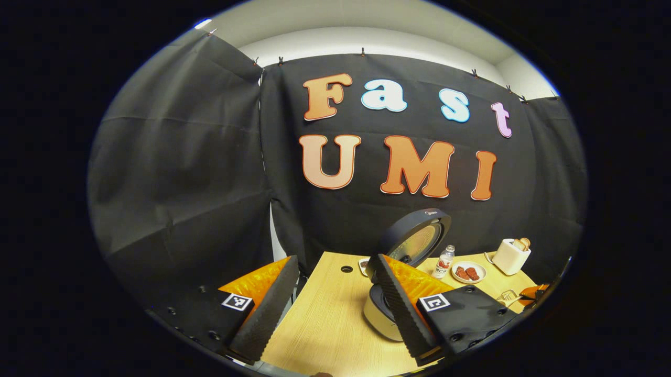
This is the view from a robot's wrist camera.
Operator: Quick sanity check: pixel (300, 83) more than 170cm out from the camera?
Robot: No.
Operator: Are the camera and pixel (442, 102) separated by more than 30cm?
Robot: Yes.
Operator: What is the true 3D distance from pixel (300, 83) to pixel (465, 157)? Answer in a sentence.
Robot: A straight line from pixel (300, 83) to pixel (465, 157) would be 104cm long.
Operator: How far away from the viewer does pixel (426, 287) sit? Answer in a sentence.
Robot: The camera sees pixel (426, 287) at a depth of 8cm.
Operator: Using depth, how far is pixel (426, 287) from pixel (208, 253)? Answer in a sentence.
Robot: Pixel (208, 253) lies at a distance from pixel (426, 287) of about 74cm.
